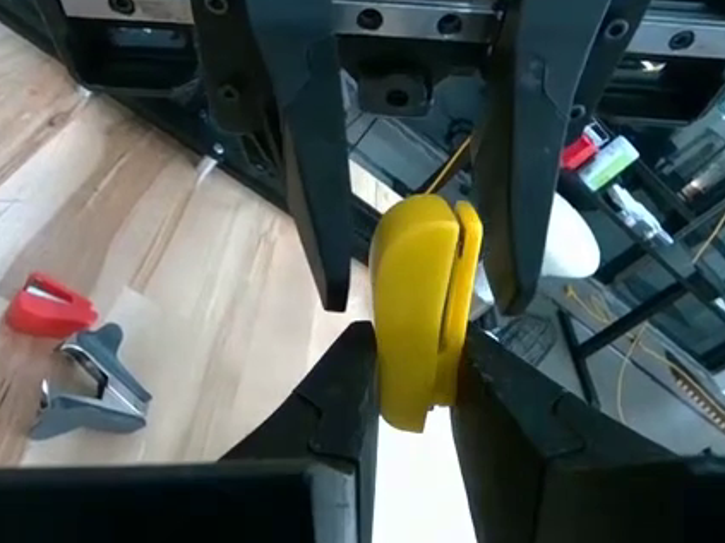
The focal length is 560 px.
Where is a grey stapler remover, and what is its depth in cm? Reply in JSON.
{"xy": [101, 417], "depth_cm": 25.7}
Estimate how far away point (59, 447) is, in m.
0.25
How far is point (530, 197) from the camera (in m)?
0.10
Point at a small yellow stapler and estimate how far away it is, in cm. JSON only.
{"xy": [424, 307], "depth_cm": 8.9}
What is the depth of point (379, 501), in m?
0.35
